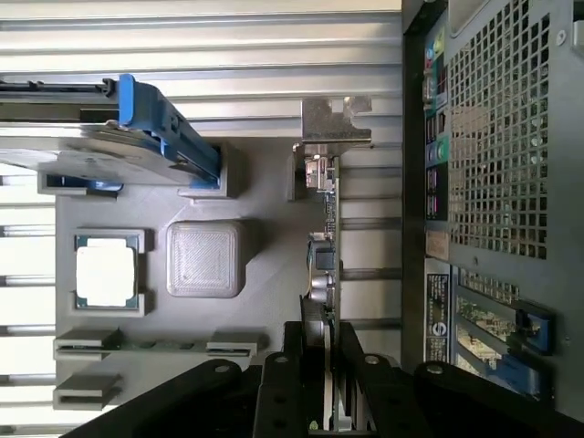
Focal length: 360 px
Query: What depth would a depth sensor at the camera report for the surface at [117, 139]? Reply in plain English.
Result: From the look of it, the surface at [117, 139] is 13.4 centimeters from the camera.
Query: Tell me how far into the scene the surface at [553, 359] sits, measured from the camera. Reply in plain English.
Result: In camera coordinates, the surface at [553, 359] has a depth of 12.9 centimeters.
Query: So how far away from us is the surface at [372, 265] in this picture? Reply in plain English.
Result: The surface at [372, 265] is at a depth of 28.0 centimeters.
